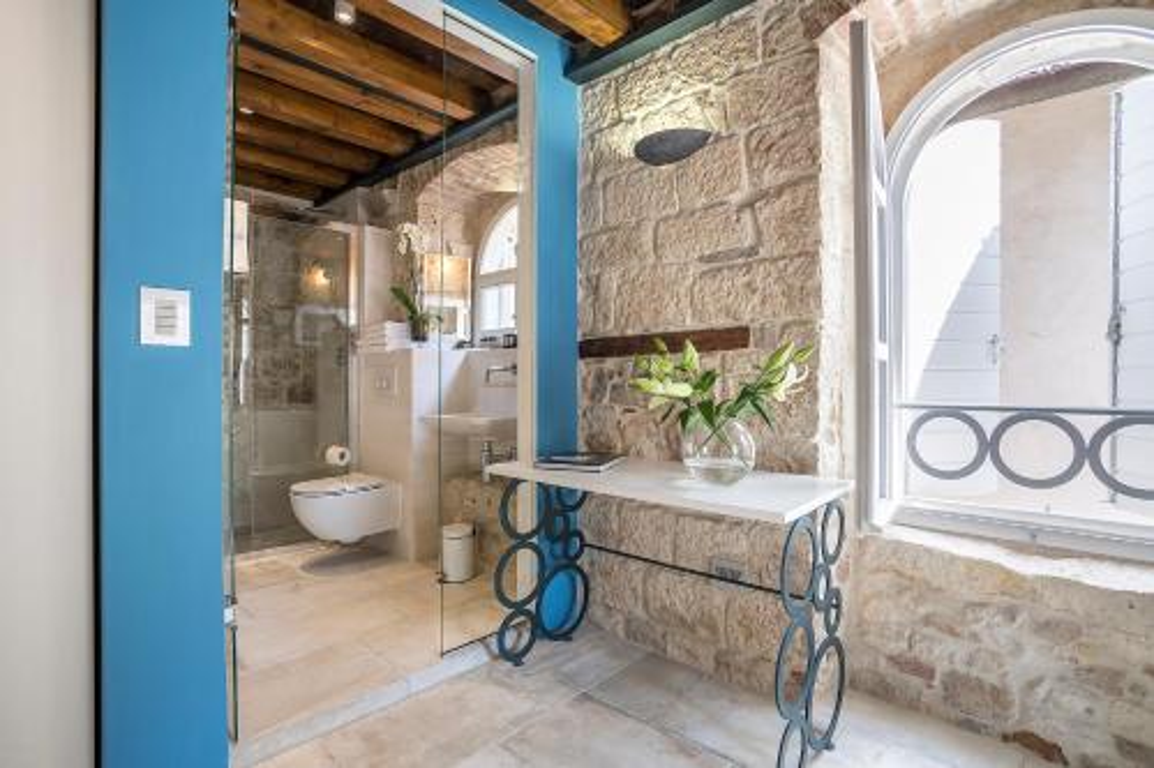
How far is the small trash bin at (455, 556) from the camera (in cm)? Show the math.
Edges: (458, 522), (456, 583)
True size ≈ 30.5 cm
Apparent size = sqrt((458 - 456)^2 + (583 - 522)^2) = 61 px
Focal length ≈ 530 px
Depth = focal length * true size / apparent size = 530 * 30.5 / 61 = 265.0 cm
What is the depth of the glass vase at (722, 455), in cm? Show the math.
Edges: (681, 451), (755, 451)
True size ≈ 22.4 cm
Apparent size = 755 - 681 = 74 px
Depth = focal length * true size / apparent size = 530 * 22.4 / 74 = 160.4 cm
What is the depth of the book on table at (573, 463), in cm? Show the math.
Edges: (536, 460), (619, 463)
True size ≈ 30.3 cm
Apparent size = sqrt((619 - 536)^2 + (463 - 460)^2) = 83 px
Depth = focal length * true size / apparent size = 530 * 30.3 / 83 = 193.5 cm
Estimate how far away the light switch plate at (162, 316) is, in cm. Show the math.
Edges: (165, 287), (165, 347)
True size ≈ 14.4 cm
Apparent size = 347 - 287 = 60 px
Depth = focal length * true size / apparent size = 530 * 14.4 / 60 = 127.2 cm
